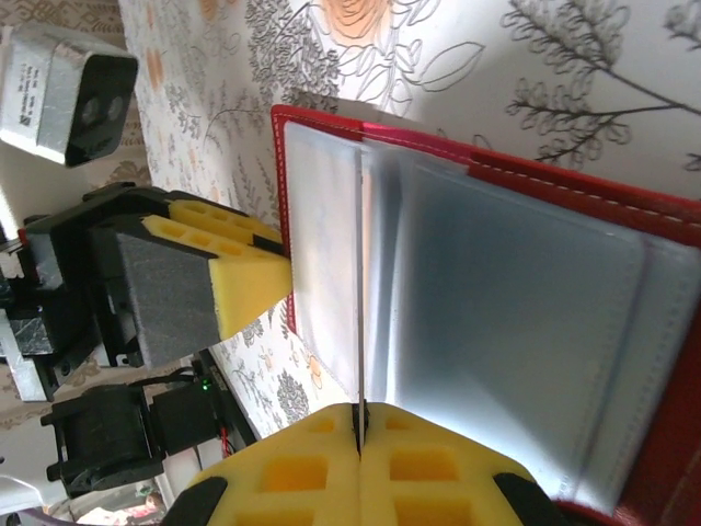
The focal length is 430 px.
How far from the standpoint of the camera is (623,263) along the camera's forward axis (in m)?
0.068

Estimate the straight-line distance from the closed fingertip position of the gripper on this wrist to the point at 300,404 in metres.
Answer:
0.162

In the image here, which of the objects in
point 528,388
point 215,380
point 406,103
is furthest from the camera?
point 215,380

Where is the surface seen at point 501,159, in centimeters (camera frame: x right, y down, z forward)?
(3.1, -2.2, 8.9)

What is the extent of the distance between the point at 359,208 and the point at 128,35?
0.498 meters

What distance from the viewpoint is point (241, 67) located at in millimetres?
208

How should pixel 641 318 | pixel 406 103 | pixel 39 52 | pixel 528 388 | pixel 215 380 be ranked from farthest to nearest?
pixel 215 380
pixel 39 52
pixel 406 103
pixel 528 388
pixel 641 318

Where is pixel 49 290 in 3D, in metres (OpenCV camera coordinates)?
(-0.108, 0.010, 0.150)

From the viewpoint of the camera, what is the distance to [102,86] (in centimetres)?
15.8

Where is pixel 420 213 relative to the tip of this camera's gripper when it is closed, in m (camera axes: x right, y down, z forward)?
(0.016, -0.048, 0.016)

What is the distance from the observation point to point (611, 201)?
0.237 ft

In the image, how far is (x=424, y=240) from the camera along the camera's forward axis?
109 millimetres

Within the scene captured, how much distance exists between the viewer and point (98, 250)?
15.8 cm

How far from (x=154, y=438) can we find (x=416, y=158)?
1.314ft

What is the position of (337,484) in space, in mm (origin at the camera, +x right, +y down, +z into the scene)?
(-2, 32, 60)

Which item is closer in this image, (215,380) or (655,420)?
(655,420)

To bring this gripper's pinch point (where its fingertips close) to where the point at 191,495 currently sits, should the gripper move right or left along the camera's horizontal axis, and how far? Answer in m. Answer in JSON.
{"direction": "left", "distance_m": 0.024}

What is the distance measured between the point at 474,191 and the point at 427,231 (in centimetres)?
1.9

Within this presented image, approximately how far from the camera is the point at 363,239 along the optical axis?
130 mm

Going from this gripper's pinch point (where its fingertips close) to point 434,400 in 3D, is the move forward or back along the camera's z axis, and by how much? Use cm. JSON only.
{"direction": "forward", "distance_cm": 2.7}

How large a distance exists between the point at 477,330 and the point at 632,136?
50mm

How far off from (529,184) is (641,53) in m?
0.027

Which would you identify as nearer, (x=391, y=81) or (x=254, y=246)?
(x=391, y=81)

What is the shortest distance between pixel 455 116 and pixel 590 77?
0.033 metres

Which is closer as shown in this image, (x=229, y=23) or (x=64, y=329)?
(x=64, y=329)

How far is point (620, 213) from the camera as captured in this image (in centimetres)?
7.1

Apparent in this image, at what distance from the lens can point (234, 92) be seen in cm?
22.4
